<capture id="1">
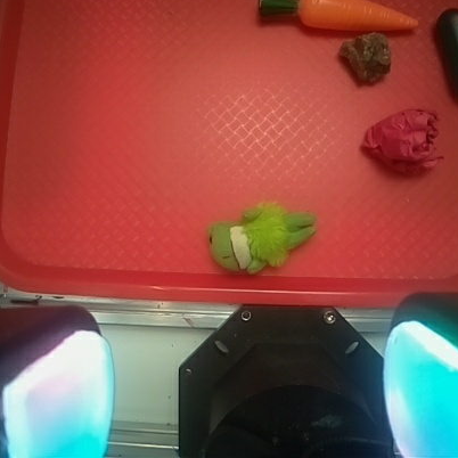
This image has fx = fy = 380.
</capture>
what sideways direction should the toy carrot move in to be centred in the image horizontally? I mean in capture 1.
left

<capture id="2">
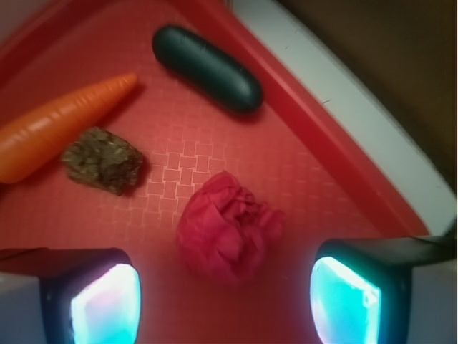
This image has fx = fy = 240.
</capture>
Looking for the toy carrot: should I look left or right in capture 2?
left

